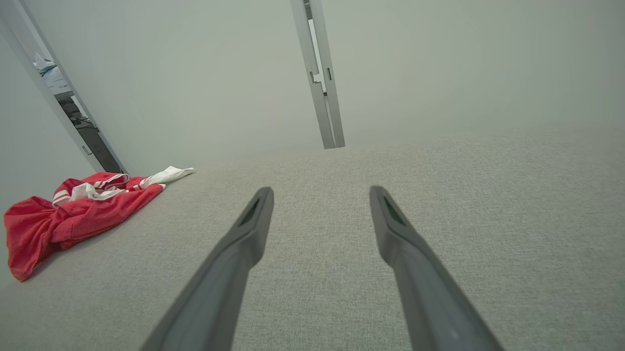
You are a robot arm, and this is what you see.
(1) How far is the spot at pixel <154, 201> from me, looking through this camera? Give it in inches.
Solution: 19.5 inches
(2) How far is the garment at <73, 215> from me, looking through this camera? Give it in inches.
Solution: 15.8 inches
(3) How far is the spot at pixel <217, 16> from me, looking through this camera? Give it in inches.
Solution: 28.2 inches
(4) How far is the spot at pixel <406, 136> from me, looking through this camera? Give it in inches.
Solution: 30.8 inches
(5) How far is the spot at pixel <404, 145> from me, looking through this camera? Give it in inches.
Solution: 18.4 inches
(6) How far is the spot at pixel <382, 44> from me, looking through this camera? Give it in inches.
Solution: 26.3 inches
